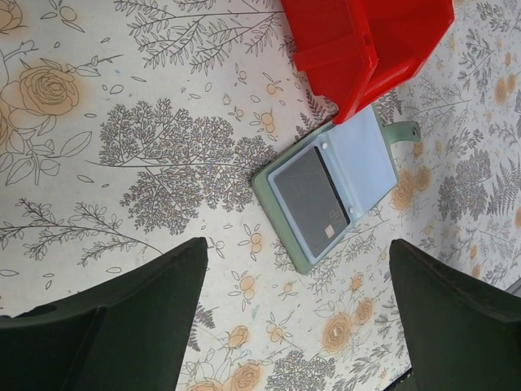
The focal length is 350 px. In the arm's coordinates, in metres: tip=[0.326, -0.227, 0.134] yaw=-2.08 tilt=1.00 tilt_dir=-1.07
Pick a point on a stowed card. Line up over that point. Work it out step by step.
Stowed card: at (308, 189)
Going straight down, the gripper lands at: (185, 214)
Offset right in the picture ≈ 0.103 m
Offset up in the picture ≈ 0.015 m
Picture right, in the arm's axes = (cos(yaw), sin(yaw)) = (cos(-2.08), sin(-2.08)) = (-0.487, -0.873)
Picture up, in the arm's axes = (-sin(yaw), cos(yaw)) = (0.873, -0.487)
Move = offset right × picture right + offset up × picture up = 0.103 × (-0.487, -0.873) + 0.015 × (0.873, -0.487) = (-0.037, -0.097) m
Goal = tip + move = (0.326, -0.227) + (-0.037, -0.097) = (0.289, -0.324) m
Length of the move = √((-0.037)² + (-0.097)²) = 0.104 m
Lined up before moving (within 0.02 m)? 0.104 ≥ 0.02, so no
